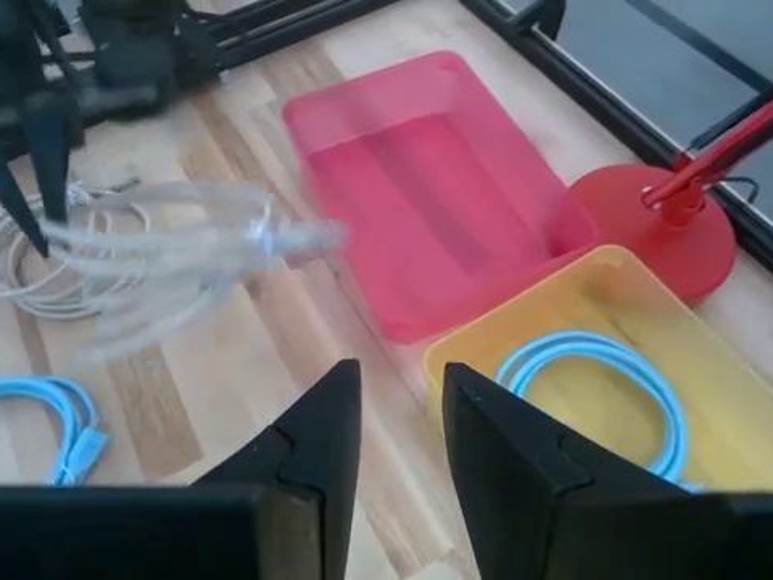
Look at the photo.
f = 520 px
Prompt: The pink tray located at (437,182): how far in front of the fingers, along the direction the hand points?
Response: 42.7 centimetres.

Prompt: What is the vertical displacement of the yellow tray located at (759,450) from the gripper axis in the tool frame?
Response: 18.0 centimetres down.

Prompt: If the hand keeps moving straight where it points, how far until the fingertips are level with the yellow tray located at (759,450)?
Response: 21.3 centimetres.

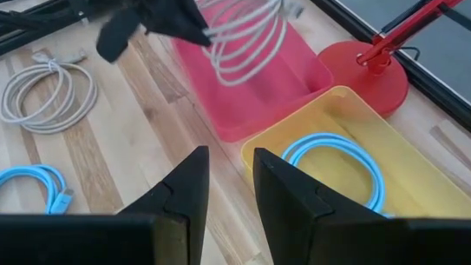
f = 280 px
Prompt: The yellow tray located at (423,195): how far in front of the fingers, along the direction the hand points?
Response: 21.2 centimetres.

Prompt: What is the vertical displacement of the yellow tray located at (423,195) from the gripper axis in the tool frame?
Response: 17.9 centimetres down.

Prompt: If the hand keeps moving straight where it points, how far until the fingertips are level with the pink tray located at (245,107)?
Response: 34.1 centimetres.

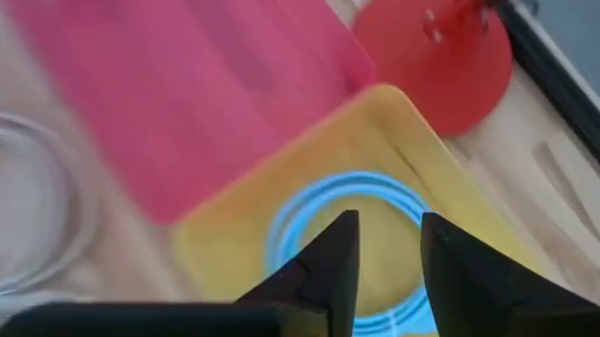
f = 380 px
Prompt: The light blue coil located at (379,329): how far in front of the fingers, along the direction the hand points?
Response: 12.6 centimetres.

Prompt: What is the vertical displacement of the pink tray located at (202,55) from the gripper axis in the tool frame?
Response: 2.6 centimetres up.

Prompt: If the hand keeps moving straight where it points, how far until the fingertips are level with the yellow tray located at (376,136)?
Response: 22.1 centimetres.

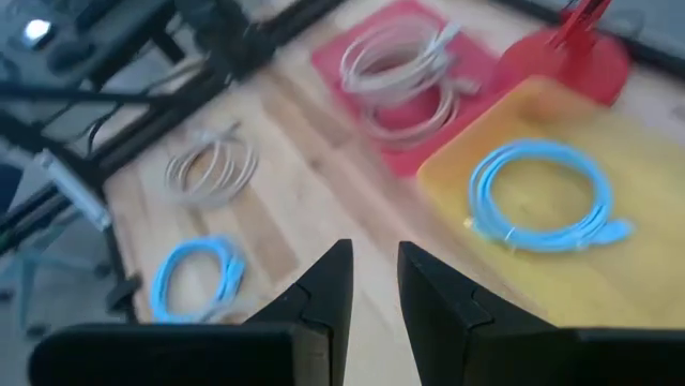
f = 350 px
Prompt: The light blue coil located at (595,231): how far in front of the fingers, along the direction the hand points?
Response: 21.5 centimetres.

